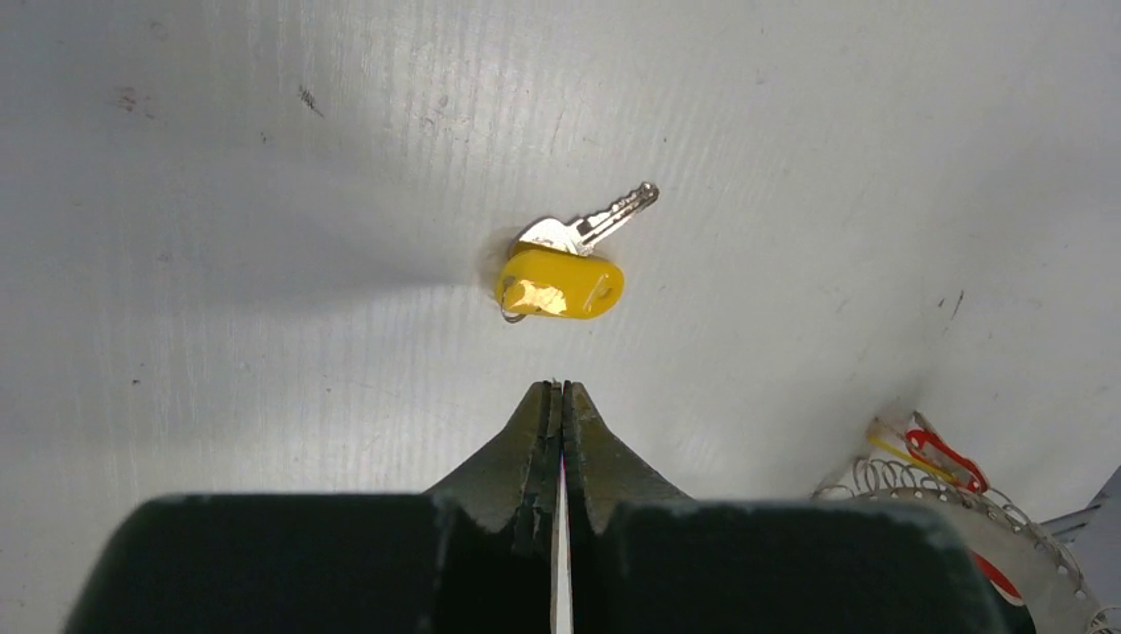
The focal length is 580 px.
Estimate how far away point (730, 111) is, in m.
0.191
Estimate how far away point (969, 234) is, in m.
0.282
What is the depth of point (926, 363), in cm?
32.0
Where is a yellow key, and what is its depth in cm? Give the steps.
Position in the image: (554, 283)
Endpoints: (554, 314), (565, 253)
Span in pixels = √((565 − 554)² + (314 − 253)²) = 62 px
Physical span ≈ 2.0 cm
Distance from the camera = focal length × physical span / span in pixels = 580 × 2.0 / 62 = 18.7 cm
